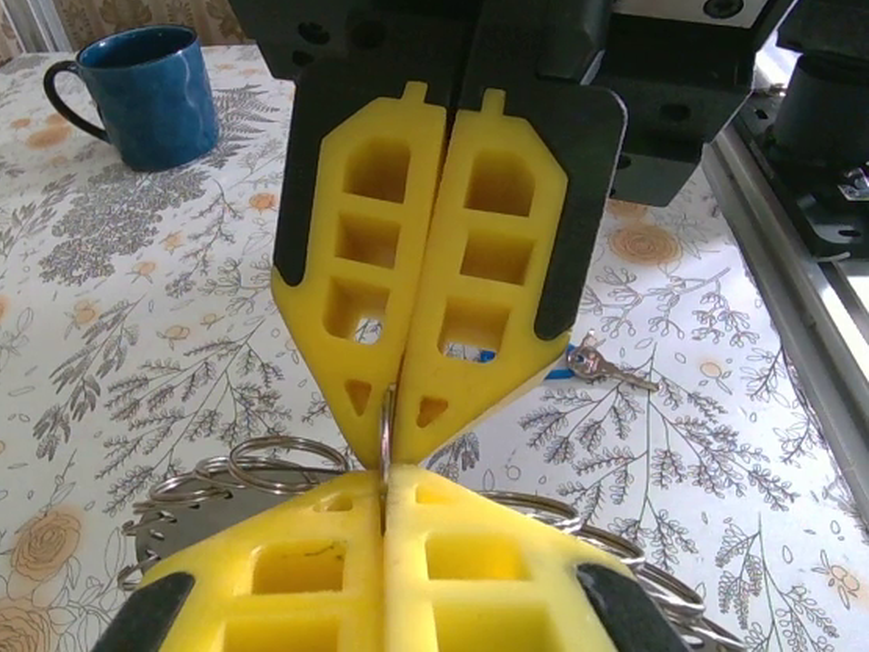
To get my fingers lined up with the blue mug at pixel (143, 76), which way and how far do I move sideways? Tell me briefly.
Around 16.1 centimetres to the left.
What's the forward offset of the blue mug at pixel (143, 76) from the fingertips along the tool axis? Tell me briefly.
It's 36.6 centimetres.
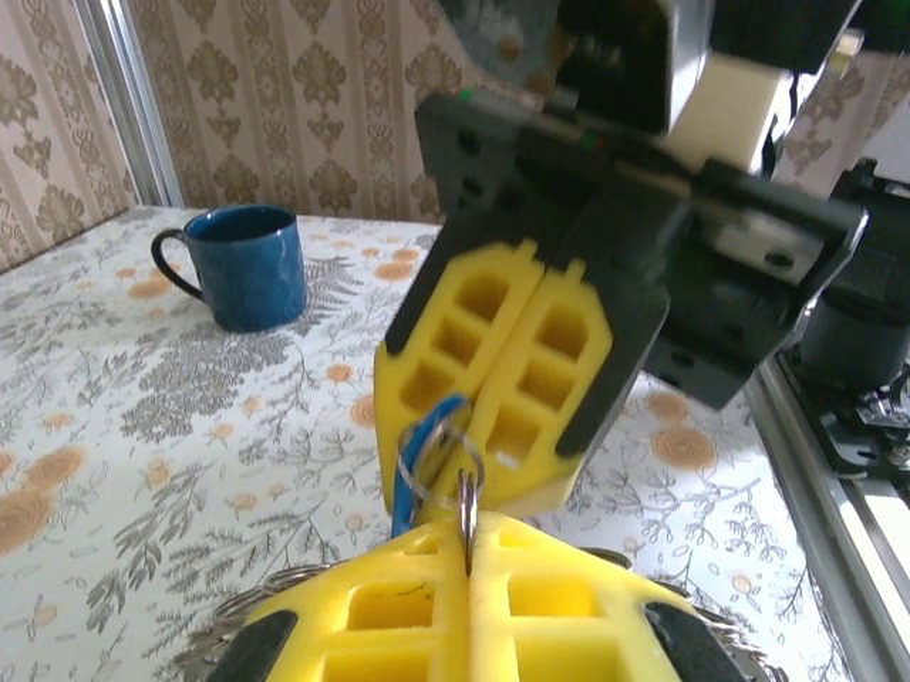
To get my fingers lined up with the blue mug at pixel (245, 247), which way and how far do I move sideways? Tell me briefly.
Around 16.6 centimetres to the left.
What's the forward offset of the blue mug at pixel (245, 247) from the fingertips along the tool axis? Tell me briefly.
It's 33.8 centimetres.
